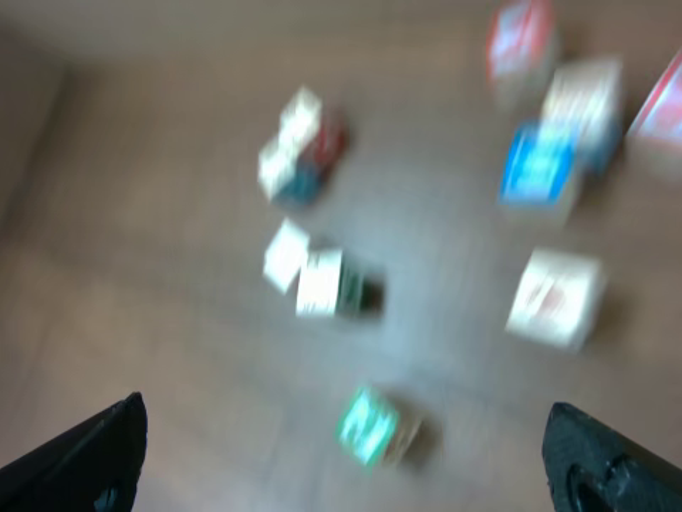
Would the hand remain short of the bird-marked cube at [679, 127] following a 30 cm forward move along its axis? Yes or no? No.
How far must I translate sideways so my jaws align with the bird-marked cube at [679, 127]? Right by 15.0 cm.
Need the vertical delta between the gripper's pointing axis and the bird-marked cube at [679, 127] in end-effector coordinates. Up by 3.8 cm.
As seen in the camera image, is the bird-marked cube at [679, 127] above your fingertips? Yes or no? Yes.
